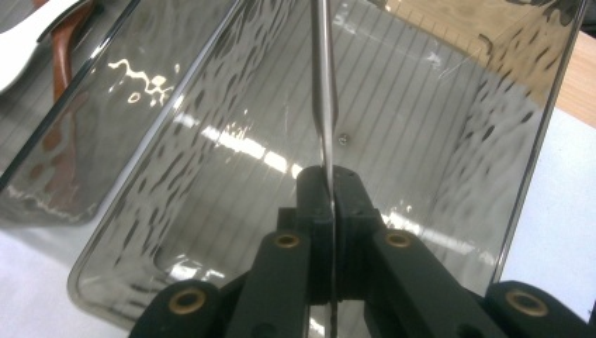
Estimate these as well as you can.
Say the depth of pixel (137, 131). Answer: Depth: 18.3 cm.
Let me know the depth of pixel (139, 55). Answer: That's 15.1 cm.
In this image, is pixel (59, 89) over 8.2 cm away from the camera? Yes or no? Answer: yes
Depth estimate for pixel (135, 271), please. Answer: Roughly 15.6 cm from the viewpoint.
